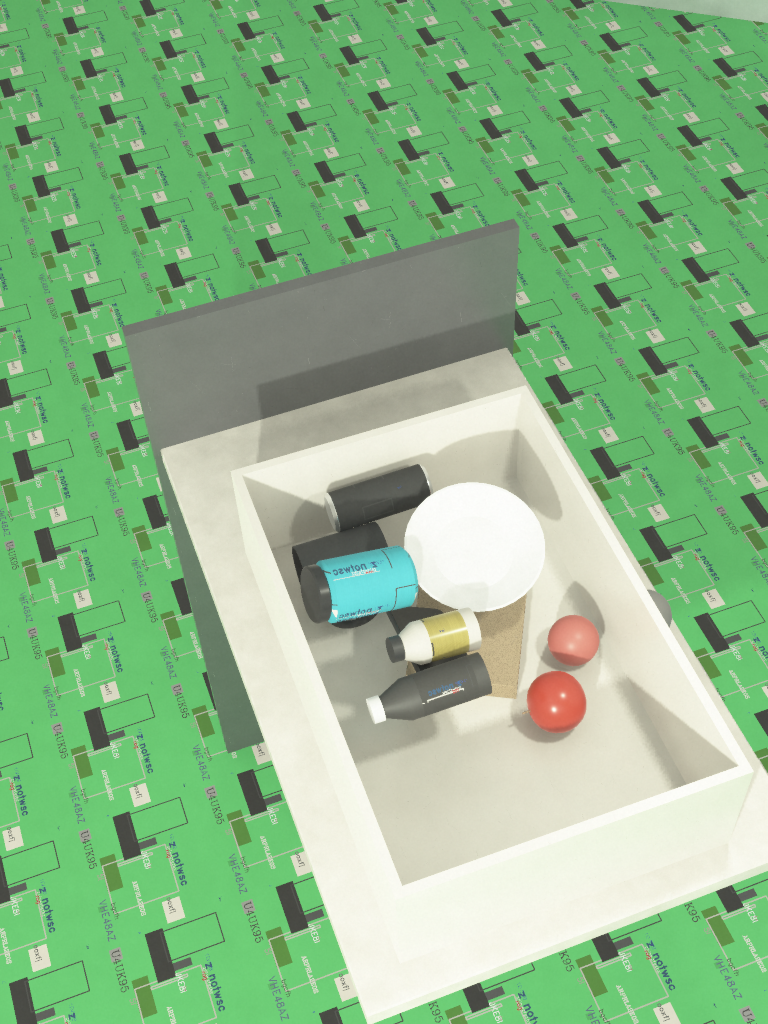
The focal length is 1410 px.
Of the spot at pixel (543, 871) and the plate at (475, 546), the shallower in depth is the spot at pixel (543, 871).
The distance between the lens and the bottle at (432, 690) is 1.58 m.
The real-world distance between the ball at (573, 640) and the bottle at (432, 690) is approximately 0.23 m.
Looking through the camera, the ball at (573, 640) is about 1.72 m away.
From the lens, the spot at pixel (659, 622) is about 1.60 m away.
The distance between the camera and the spot at pixel (418, 321) comes out to 2.01 m.
The spot at pixel (400, 507) is at a depth of 1.81 m.
